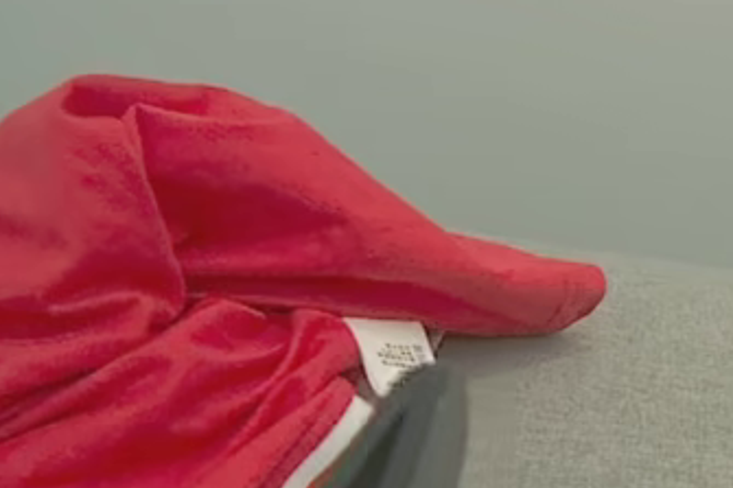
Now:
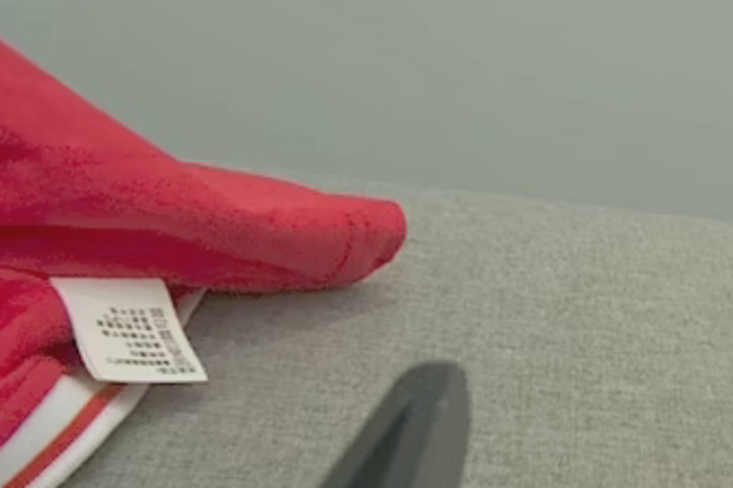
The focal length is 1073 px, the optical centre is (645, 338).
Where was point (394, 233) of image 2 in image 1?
[596, 291]
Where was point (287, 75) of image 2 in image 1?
[460, 145]
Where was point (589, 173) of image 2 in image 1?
[725, 239]
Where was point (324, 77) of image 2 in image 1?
[492, 148]
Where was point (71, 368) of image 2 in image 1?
[360, 388]
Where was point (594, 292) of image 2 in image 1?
out of view
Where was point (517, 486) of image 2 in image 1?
out of view
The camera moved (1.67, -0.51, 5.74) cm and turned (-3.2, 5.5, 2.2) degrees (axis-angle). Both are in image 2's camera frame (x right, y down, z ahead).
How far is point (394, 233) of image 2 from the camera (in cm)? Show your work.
Same point in image 1: (596, 291)
Lens distortion: small
Without the rotation = (596, 291) rotated by (3.2, -5.5, -2.2) degrees = (489, 234)
Parallax in x = 489 - 394 = 95 px
Pixels from centre = 489 - 645 = -156 px
Depth = (focal length * move right - pixels from centre * move ahead) / parallax = (1073 * 1.67 - (-156) * 5.74) / 95 = (1791.91 - (-895.44)) / 95 = 2687.35 / 95 = 28.3 cm
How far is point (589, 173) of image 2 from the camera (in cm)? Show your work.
Same point in image 1: (725, 239)
Lens distortion: small
Without the rotation = (725, 239) rotated by (3.2, -5.5, -2.2) degrees = (617, 177)
Parallax in x = 617 - 589 = 28 px
Pixels from centre = 617 - 645 = -28 px
Depth = (focal length * move right - pixels from centre * move ahead) / parallax = (1073 * 1.67 - (-28) * 5.74) / 28 = (1791.91 - (-160.72)) / 28 = 1952.63 / 28 = 69.7 cm
